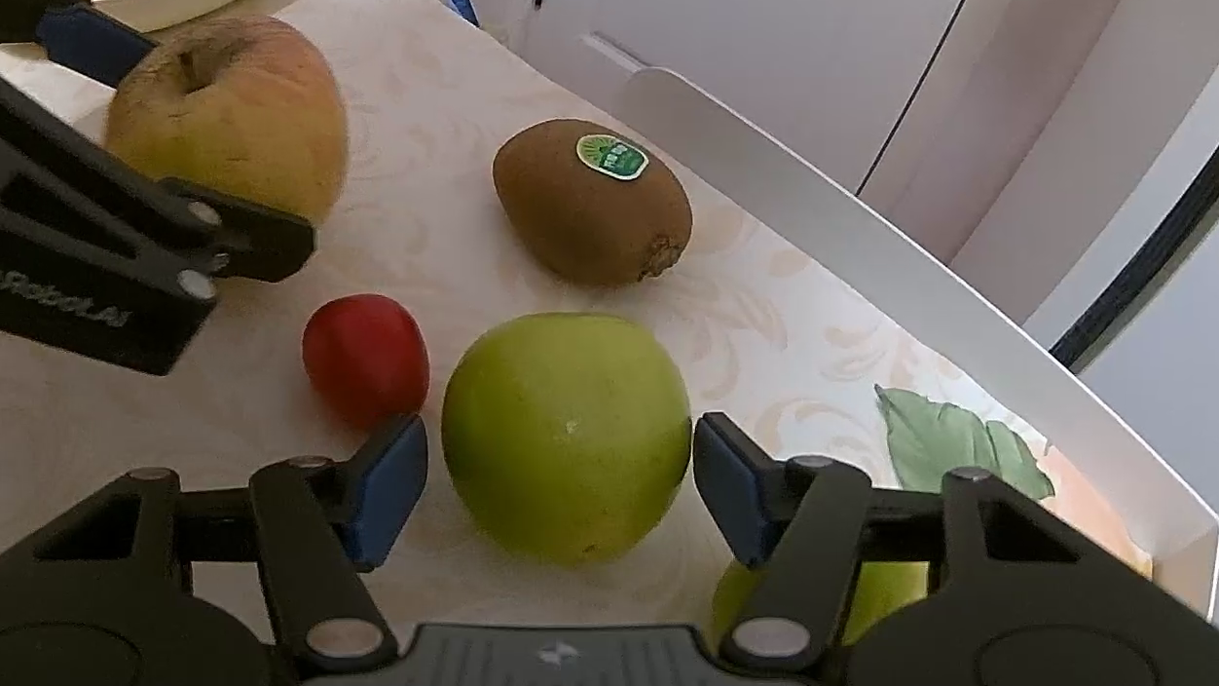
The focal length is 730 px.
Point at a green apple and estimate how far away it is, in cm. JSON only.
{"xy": [570, 410], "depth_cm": 12.0}
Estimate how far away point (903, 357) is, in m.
0.215
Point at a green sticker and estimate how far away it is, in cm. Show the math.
Location: (607, 155)
Edge pixels: (578, 141), (642, 170)
Size in pixels = √((642 − 578)² + (170 − 141)²) = 70 px
True size ≈ 2.1 cm
Distance = focal length × true size / size in pixels = 730 × 2.1 / 70 = 21.9 cm
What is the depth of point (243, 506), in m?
0.087
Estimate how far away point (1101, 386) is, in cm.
23.9
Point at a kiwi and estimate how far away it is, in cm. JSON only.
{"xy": [596, 208], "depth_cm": 20.0}
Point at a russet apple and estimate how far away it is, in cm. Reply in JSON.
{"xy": [234, 102], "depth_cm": 15.8}
